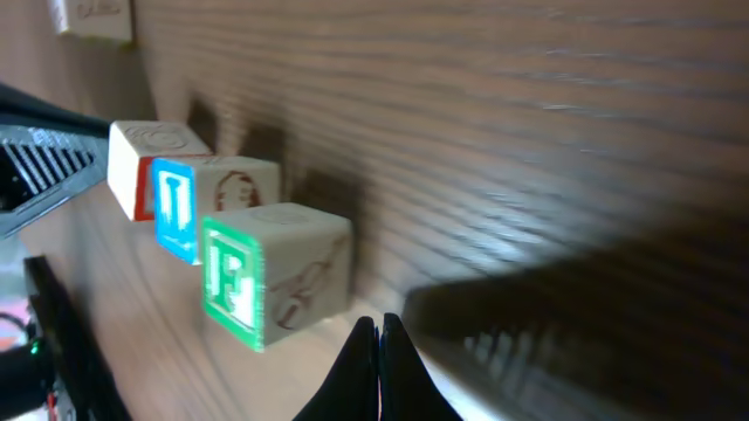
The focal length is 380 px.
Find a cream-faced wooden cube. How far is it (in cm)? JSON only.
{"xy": [276, 246], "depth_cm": 9.0}
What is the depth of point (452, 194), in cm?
8.6
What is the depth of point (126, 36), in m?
0.199
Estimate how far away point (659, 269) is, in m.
0.062
